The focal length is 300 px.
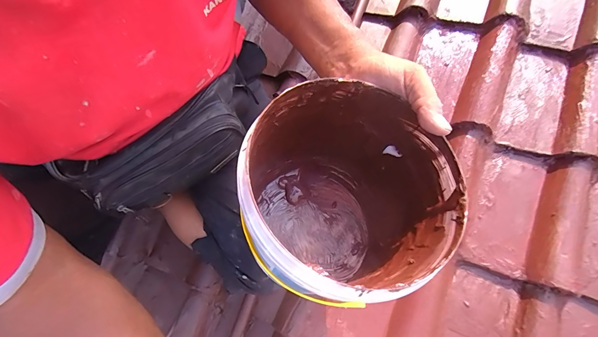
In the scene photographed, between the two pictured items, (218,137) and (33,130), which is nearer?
(33,130)

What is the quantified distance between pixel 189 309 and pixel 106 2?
0.52 m

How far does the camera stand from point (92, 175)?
32.1cm

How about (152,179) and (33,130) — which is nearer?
(33,130)

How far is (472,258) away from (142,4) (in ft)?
1.96

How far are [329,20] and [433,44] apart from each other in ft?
1.42

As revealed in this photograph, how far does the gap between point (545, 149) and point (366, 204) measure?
0.39 meters

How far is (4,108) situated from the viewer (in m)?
0.20

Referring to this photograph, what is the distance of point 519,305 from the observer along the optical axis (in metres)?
0.51

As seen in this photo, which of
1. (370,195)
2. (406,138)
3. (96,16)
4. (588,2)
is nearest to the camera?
(96,16)

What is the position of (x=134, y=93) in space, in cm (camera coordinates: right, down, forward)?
(-13.7, -6.3, 25.2)

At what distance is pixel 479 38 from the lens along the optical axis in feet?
2.13

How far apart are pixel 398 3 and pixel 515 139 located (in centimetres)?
38.6

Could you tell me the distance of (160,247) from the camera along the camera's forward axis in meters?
0.61

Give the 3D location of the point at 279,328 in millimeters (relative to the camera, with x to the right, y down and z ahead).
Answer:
(-33, 272, 517)

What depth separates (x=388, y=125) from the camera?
0.34 metres

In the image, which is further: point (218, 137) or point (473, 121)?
point (473, 121)

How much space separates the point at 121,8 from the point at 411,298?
0.55m

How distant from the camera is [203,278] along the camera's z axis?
0.54m

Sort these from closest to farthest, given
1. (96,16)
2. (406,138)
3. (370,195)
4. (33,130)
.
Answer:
(96,16), (33,130), (406,138), (370,195)

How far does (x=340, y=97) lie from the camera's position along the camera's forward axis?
12.85 inches

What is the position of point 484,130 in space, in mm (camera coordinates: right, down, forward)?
(352, -72, 576)

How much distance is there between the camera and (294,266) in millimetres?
221
